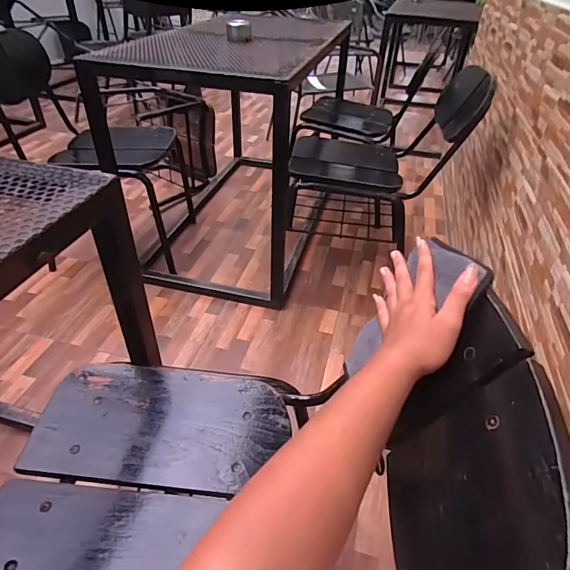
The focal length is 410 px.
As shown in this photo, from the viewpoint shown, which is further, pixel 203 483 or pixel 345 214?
pixel 345 214

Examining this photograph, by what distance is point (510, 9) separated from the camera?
5.000 ft

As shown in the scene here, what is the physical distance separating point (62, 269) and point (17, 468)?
3.608 feet

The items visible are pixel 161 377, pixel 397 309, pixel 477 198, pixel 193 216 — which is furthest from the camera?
pixel 193 216

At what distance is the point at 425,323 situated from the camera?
1.379 feet

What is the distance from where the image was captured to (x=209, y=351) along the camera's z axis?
1.281m

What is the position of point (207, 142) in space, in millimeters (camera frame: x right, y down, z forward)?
(-376, -690, 1997)

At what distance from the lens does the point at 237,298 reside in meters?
1.447

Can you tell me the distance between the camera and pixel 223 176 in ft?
7.098

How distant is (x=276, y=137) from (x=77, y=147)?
3.079 ft

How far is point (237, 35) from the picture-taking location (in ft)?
4.551

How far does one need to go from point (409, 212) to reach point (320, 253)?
561 mm

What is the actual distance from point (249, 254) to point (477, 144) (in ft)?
3.243

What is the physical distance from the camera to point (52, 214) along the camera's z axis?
46.5 centimetres

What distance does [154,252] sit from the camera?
1562 mm

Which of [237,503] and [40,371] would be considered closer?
[237,503]

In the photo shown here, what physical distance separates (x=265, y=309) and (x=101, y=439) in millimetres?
870

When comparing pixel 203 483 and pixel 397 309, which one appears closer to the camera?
pixel 397 309

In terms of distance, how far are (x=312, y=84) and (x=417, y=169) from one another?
767 millimetres

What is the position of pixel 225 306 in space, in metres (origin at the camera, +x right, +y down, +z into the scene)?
(-0.207, 0.074, 1.434)

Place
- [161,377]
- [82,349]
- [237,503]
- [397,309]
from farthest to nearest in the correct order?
1. [82,349]
2. [161,377]
3. [397,309]
4. [237,503]

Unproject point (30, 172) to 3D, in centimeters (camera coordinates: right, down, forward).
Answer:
(-33.9, -15.0, 55.0)

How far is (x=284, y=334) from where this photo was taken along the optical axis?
4.409 feet
